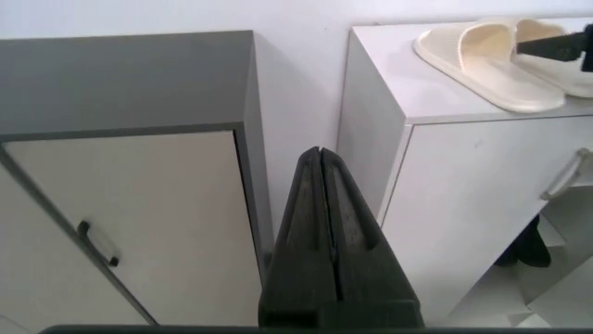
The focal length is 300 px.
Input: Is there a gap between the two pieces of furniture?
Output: Yes, a strip of white wall shows between them.
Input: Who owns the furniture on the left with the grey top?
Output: I can't tell from the photo who owns it.
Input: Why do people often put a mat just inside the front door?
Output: It catches dirt and water from shoes so the rest of the home stays cleaner.
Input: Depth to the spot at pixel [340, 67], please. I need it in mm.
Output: 524
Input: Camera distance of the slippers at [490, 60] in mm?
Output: 402
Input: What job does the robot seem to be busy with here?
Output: Handling footwear at a cabinet
